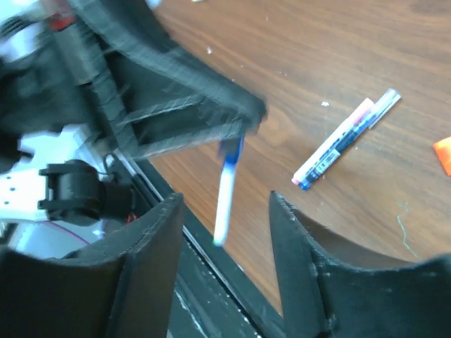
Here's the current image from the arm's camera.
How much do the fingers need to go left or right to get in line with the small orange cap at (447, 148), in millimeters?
right 198
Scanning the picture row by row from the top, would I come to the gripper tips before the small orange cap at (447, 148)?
no
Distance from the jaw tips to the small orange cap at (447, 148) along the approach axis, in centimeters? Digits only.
9.4
